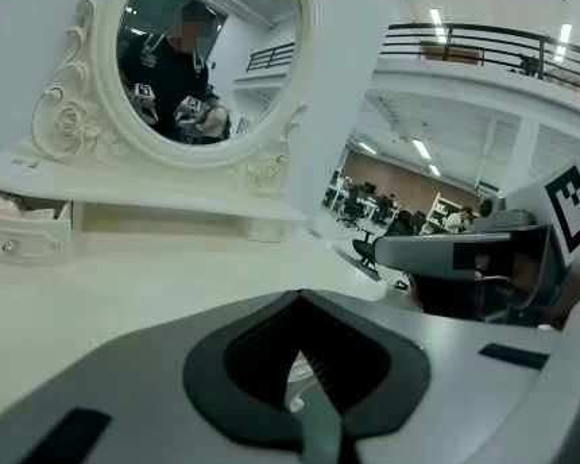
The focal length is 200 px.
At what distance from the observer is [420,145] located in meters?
3.559

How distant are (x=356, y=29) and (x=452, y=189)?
5.103 m

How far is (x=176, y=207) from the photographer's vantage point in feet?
1.253

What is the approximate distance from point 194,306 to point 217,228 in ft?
0.919

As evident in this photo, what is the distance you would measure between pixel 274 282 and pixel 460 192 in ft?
17.917

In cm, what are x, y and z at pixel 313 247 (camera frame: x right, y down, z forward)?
(7.9, 5.3, 68.8)

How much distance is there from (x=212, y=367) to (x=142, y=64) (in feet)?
1.748

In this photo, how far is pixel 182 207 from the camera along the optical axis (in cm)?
39.2

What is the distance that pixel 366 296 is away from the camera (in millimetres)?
524

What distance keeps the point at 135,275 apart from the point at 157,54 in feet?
1.486

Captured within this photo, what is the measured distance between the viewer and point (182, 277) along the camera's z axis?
13.57 inches

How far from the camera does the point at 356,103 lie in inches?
28.92

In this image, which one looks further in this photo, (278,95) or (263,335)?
(278,95)

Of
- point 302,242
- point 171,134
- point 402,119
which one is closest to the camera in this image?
point 171,134

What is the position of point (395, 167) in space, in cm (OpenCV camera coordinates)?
(245.0, -141.8, 420.0)

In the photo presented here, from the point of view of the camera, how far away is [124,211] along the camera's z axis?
404 millimetres

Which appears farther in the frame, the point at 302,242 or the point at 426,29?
the point at 426,29

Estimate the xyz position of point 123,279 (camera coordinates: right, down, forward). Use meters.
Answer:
(-0.261, 0.085, 0.273)

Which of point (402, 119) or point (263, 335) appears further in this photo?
point (402, 119)

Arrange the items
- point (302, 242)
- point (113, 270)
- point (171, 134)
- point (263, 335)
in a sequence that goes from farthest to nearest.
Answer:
1. point (302, 242)
2. point (171, 134)
3. point (113, 270)
4. point (263, 335)

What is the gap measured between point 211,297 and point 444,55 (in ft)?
11.257

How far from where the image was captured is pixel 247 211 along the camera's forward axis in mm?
504

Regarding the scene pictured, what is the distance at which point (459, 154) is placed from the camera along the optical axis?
3.302m
